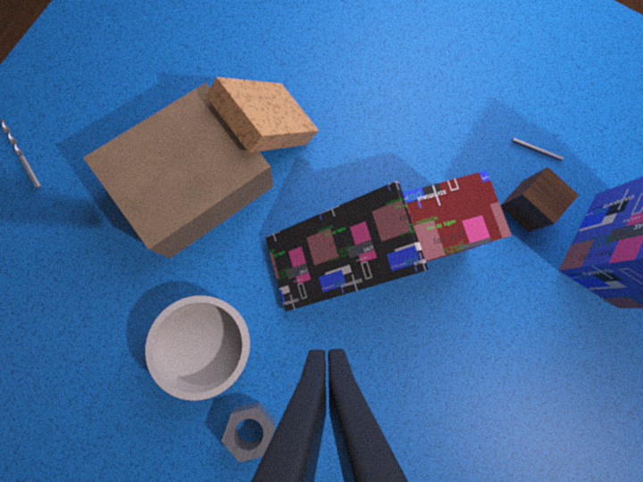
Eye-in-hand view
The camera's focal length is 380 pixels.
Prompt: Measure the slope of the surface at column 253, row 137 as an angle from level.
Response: 44°

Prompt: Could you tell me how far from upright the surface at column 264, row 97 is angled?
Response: 44°

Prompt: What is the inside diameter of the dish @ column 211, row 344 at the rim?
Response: 61 mm

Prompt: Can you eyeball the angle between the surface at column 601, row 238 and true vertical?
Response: 0°

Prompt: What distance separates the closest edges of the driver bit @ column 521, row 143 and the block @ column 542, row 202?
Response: 30 mm

